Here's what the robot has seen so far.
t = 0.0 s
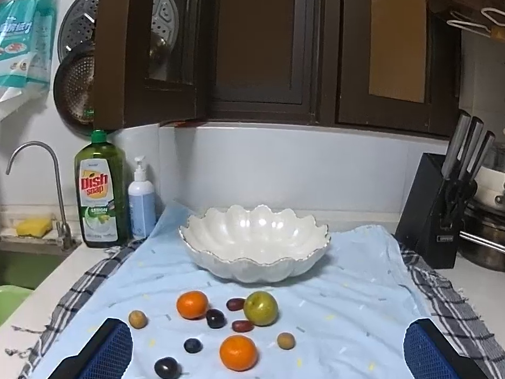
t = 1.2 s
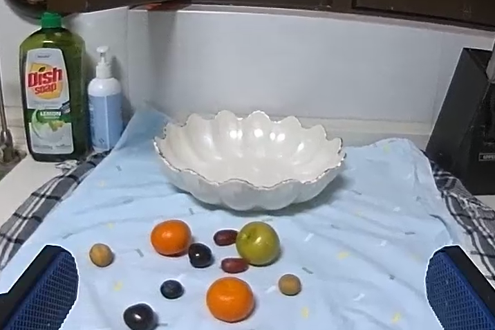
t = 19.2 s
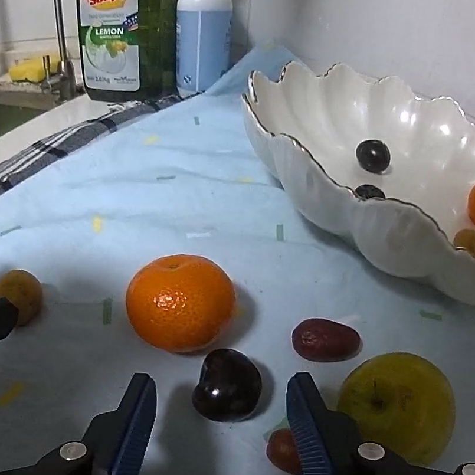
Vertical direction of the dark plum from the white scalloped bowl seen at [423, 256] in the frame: down
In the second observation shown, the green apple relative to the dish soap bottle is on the right.
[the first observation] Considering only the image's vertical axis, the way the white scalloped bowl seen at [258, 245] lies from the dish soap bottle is down.
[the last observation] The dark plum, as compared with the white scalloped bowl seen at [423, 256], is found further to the left in the image.
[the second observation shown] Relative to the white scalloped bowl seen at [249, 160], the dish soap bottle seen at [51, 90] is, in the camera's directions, 12.6 inches left, 4.5 inches up and 3.0 inches back.
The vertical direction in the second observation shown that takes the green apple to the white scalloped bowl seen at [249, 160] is up.
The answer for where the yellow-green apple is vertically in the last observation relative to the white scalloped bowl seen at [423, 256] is down.
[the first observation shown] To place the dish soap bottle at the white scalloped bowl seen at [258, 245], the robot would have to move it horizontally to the right in the image.
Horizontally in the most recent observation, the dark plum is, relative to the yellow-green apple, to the left.
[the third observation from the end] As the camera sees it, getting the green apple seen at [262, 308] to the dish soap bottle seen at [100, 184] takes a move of 13.2 inches left, 7.6 inches up and 6.8 inches forward.
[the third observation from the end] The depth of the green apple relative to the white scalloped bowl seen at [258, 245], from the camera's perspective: closer.
